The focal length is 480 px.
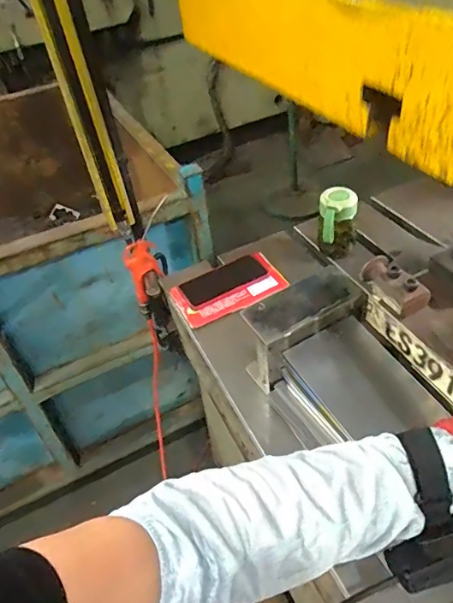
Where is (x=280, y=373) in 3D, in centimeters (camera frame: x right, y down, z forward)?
(7.6, 10.1, 68.4)

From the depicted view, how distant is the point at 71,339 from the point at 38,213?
3.306 feet

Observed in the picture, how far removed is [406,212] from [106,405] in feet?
3.618

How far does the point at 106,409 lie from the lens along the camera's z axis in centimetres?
160.0

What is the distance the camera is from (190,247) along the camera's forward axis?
1279 mm

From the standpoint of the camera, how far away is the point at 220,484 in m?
0.333

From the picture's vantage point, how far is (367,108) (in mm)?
338

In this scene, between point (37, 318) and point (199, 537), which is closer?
point (199, 537)

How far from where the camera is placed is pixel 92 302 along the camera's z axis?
51.08 inches

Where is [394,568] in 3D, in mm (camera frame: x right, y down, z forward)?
(121, 193, 356)

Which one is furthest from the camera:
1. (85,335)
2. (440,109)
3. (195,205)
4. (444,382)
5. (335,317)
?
(85,335)

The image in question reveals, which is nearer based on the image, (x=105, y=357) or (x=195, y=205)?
(x=195, y=205)

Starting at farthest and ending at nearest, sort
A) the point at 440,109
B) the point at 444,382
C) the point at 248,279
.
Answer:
the point at 248,279 > the point at 444,382 > the point at 440,109

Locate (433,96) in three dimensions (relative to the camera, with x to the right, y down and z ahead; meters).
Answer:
(0.122, -0.121, 0.277)

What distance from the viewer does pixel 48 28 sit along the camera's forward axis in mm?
700

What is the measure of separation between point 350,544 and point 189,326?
0.542 meters

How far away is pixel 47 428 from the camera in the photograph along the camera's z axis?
4.619 feet

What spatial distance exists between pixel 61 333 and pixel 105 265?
9.41 inches

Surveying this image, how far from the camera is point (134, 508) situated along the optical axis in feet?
1.009

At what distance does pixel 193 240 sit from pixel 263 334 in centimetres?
68.0

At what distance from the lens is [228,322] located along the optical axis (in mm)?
858

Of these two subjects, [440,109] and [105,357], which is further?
[105,357]

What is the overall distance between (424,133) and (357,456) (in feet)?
0.760
